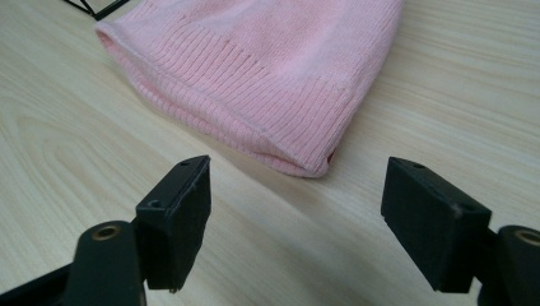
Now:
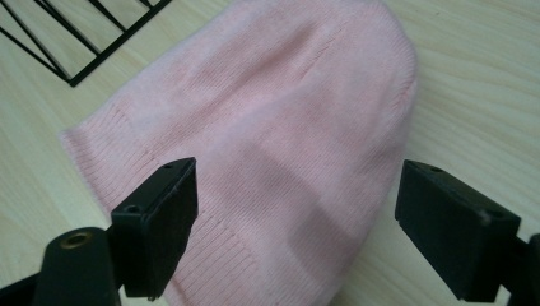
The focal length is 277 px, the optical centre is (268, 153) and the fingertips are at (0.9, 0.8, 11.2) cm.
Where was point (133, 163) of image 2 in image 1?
[170, 27]
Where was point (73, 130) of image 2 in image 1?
[107, 22]
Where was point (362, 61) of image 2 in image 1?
out of view
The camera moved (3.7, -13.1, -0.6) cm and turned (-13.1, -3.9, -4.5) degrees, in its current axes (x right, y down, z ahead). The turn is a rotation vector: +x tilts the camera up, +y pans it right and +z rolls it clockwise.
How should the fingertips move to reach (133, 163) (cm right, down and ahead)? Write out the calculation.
Same point in image 1: (170, 27)
Lens distortion: small
With the camera's turn undone = (170, 27) rotated by (13.1, 3.9, 4.5) degrees = (192, -64)
Shift in y = -64 - 163 = -227 px
Pixels from centre = -64 - 153 = -217 px
Depth = (focal length * move down - pixels from centre * move ahead) / shift = (277 * (-13.1) - (-217) * (-0.6)) / (-227) = (-3628.7 - 130.2) / (-227) = -3758.9 / (-227) = 16.6 cm
Right of the camera = (x - centre x) * depth / focal length = (133 - 268) * 16.6 / 277 = -8.1 cm
Down from the camera = (y - centre y) * depth / focal length = (163 - 153) * 16.6 / 277 = 0.6 cm
Offset = (right, down, depth) - fingertips = (-8.1, 0.6, 16.6) - (0.9, 0.8, 11.2) = (-9.0, -0.2, 5.4) cm
Between the fingers? no
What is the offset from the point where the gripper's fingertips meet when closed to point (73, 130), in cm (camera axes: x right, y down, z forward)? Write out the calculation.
Same point in image 1: (107, 22)
Lens distortion: small
With the camera's turn undone = (107, 22) rotated by (13.1, 3.9, 4.5) degrees = (123, -73)
Shift in y = -73 - 130 = -203 px
Pixels from centre = -73 - 153 = -226 px
Depth = (focal length * move down - pixels from centre * move ahead) / shift = (277 * (-13.1) - (-226) * (-0.6)) / (-203) = (-3628.7 - 135.6) / (-203) = -3764.3 / (-203) = 18.5 cm
Right of the camera ~ -13.2 cm
Down from the camera ~ -1.6 cm
Offset = (right, down, depth) - fingertips = (-13.2, -1.6, 18.5) - (0.9, 0.8, 11.2) = (-14.1, -2.4, 7.3) cm
Between the fingers? no
